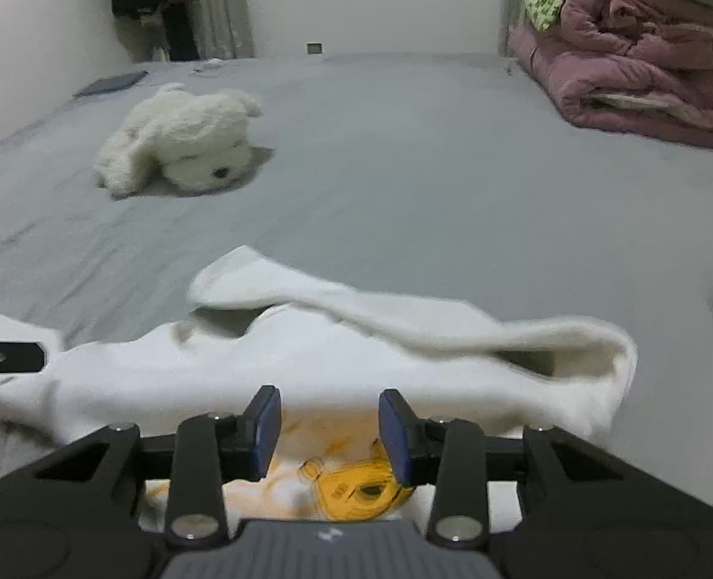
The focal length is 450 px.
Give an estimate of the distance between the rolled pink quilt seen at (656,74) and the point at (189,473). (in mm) 880 millimetres
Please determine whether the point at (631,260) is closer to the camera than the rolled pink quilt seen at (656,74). yes
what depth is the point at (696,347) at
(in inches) 11.3 inches
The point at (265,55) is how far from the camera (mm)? 2314 millimetres
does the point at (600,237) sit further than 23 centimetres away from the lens yes
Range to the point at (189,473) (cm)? 6.9 centimetres
